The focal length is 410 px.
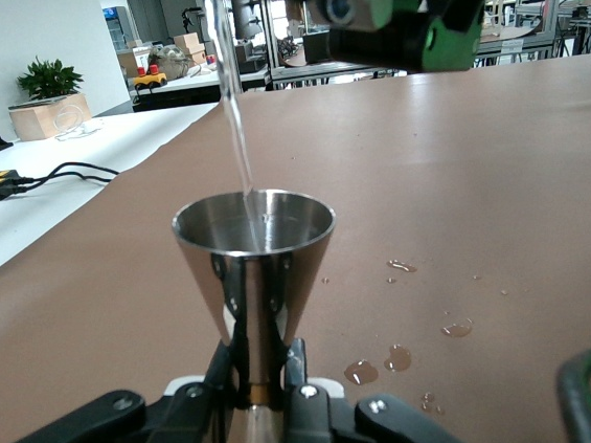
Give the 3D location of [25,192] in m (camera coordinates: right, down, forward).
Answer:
(-0.518, -0.056, 0.760)

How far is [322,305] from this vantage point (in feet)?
1.115

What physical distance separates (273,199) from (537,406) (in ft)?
0.691

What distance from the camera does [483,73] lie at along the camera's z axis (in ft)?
3.635

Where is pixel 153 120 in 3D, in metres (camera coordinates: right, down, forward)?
(-0.430, -0.303, 1.213)

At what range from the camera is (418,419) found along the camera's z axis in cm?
10.5

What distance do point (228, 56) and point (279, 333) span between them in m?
0.104

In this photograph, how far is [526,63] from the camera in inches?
45.45

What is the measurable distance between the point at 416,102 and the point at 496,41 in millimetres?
1088

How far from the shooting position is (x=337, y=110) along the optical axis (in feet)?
3.152

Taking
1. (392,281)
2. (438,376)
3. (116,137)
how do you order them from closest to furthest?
(438,376) → (392,281) → (116,137)

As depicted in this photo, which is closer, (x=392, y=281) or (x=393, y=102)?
(x=392, y=281)

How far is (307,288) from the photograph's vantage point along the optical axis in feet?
0.375

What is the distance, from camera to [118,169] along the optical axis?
80.1 cm

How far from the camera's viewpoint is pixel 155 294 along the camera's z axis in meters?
0.386

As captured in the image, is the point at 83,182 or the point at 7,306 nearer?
the point at 7,306

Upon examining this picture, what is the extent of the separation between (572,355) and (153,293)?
34.1cm

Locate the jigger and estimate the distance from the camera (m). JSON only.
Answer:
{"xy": [252, 270], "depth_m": 0.101}
